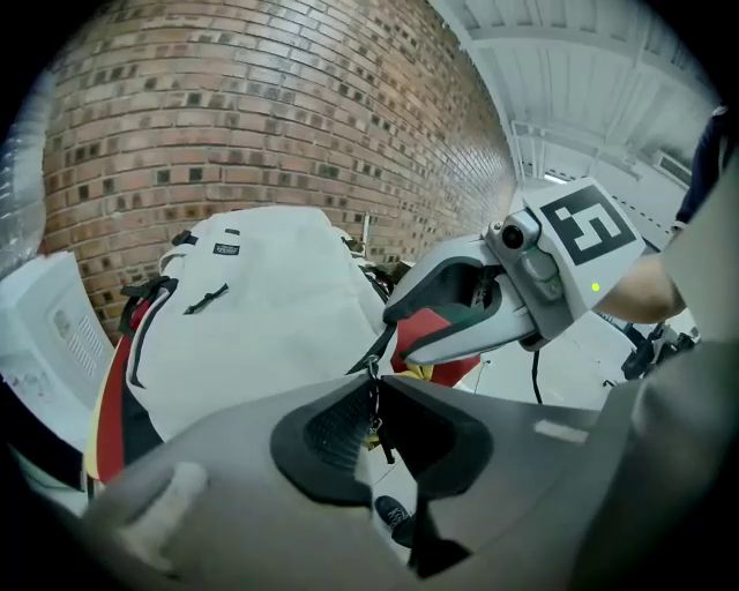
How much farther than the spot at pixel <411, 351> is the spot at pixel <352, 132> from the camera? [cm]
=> 45.9cm
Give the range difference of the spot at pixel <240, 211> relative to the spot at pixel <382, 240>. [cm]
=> -72.1cm
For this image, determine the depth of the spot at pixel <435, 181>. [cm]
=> 110.1cm
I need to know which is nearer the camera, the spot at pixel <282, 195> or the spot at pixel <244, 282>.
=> the spot at pixel <244, 282>
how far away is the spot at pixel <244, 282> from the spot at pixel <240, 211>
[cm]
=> 23.4cm
